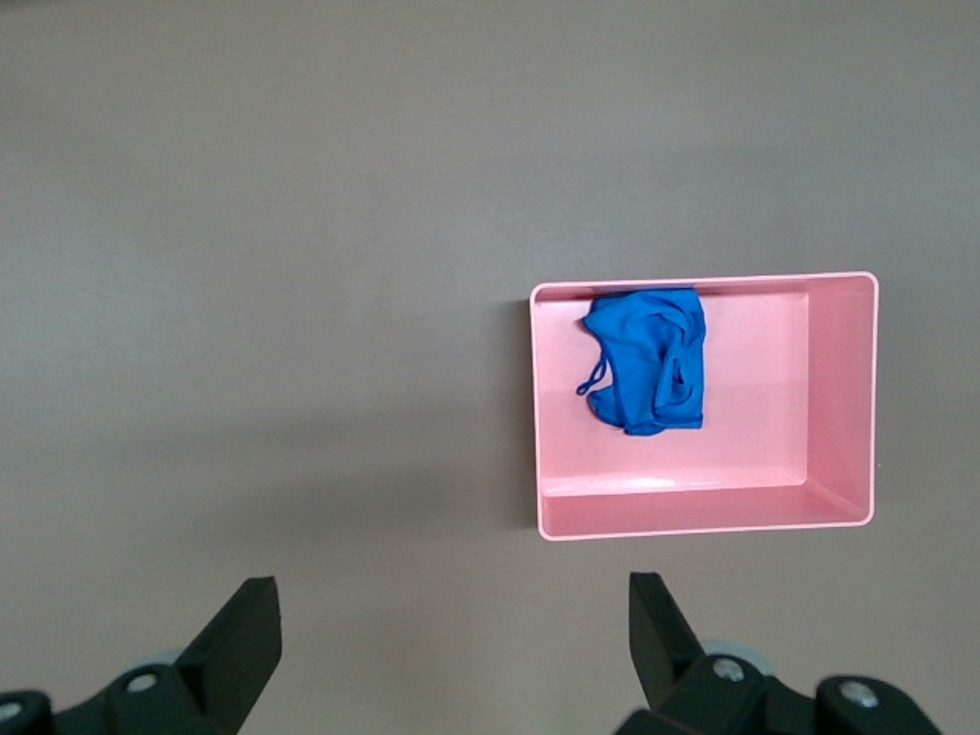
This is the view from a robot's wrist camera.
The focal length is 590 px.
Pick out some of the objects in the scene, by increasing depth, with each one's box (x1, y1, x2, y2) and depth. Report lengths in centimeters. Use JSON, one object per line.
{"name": "blue drawstring pouch", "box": [577, 288, 706, 436], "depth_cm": 62.0}
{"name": "pink plastic bin", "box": [530, 273, 879, 541], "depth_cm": 66.1}

